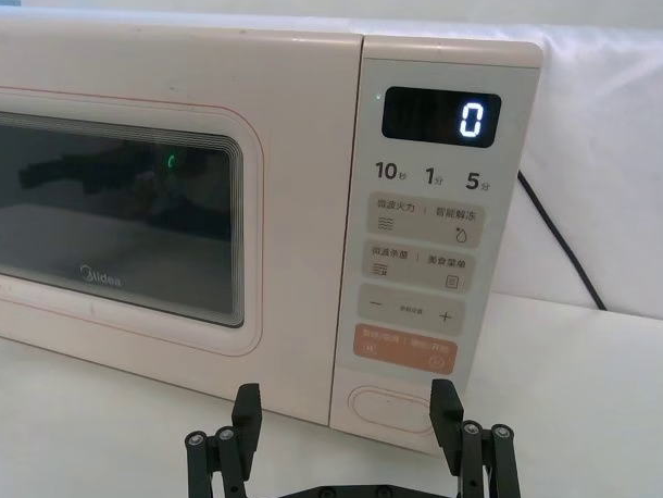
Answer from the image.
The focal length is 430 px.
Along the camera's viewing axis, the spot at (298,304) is 0.259 m out.
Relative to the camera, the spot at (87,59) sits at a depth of 0.238 m.
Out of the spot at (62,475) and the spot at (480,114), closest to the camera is the spot at (480,114).
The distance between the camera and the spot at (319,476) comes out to 0.267 m.
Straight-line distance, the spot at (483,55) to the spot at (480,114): 0.025 m.
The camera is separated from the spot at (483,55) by 0.189 m.
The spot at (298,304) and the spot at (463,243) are 0.103 m apart.
